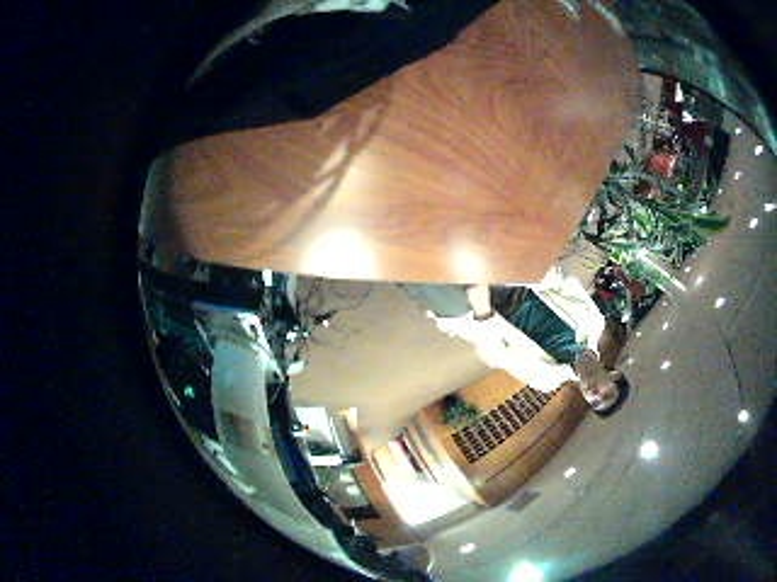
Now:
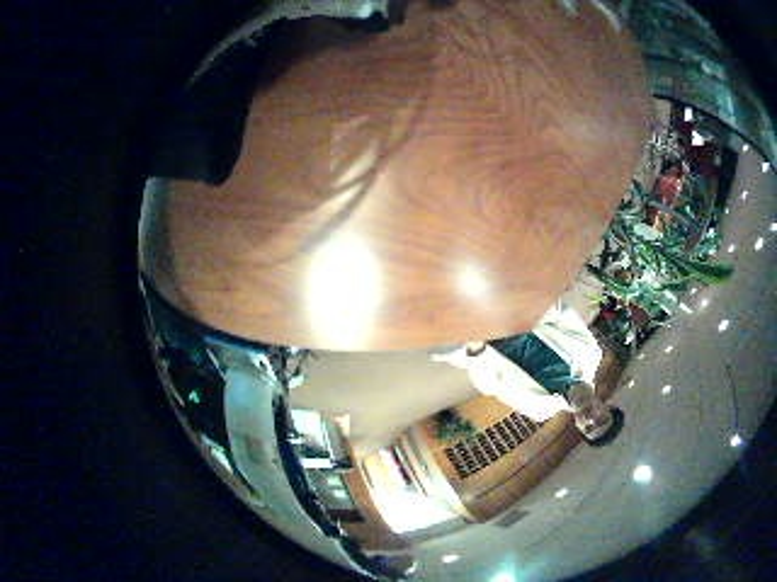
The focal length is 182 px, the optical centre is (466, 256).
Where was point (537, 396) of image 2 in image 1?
[543, 365]
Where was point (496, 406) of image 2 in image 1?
[498, 387]
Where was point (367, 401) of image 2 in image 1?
[372, 390]
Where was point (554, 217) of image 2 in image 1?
[553, 148]
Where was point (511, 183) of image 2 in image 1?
[513, 103]
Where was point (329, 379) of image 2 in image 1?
[332, 371]
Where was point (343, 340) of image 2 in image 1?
[346, 266]
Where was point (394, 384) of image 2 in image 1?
[397, 370]
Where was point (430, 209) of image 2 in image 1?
[444, 113]
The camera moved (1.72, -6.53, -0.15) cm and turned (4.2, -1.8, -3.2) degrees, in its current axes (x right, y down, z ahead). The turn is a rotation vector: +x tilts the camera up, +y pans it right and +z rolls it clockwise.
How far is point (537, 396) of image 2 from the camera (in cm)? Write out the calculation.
Same point in image 1: (543, 365)
Lens distortion: too large to triangulate
Estimated depth: about 59.3 cm
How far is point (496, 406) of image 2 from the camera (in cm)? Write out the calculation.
Same point in image 1: (498, 387)
Lens distortion: too large to triangulate
Estimated depth: about 366.2 cm
